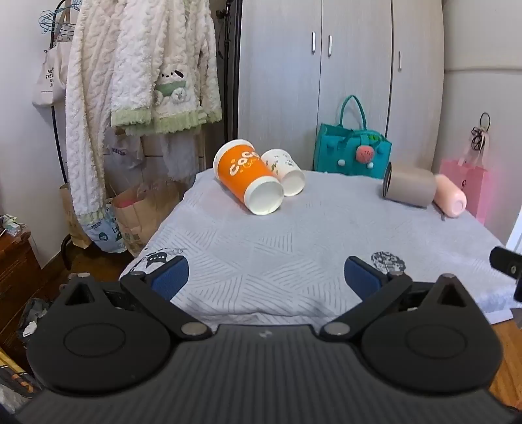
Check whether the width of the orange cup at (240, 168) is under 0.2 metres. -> yes
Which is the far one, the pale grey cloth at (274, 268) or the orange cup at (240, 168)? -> orange cup
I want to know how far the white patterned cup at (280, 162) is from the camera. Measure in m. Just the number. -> 0.423
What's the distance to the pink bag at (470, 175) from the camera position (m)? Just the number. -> 0.732
